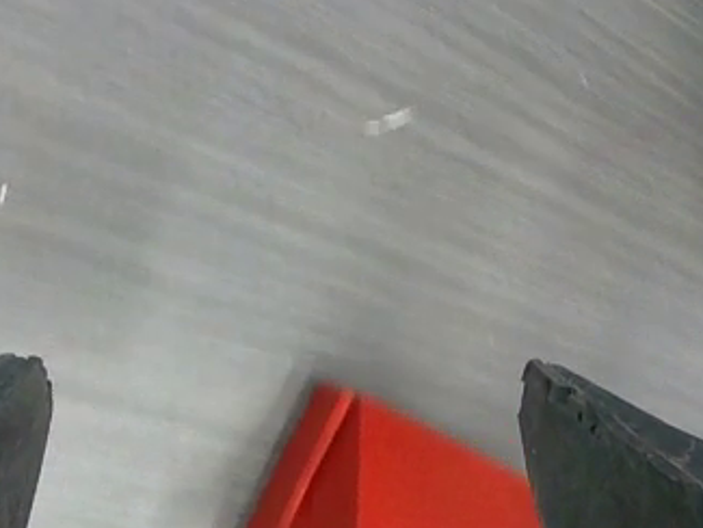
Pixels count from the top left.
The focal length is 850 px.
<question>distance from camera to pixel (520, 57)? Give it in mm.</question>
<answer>392 millimetres.</answer>
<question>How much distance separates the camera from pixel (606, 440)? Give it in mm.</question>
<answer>111 millimetres.</answer>
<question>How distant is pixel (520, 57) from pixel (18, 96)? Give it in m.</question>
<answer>0.222 metres.</answer>
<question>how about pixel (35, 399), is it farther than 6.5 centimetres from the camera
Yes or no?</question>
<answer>Yes.</answer>
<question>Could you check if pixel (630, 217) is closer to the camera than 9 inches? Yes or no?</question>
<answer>No.</answer>
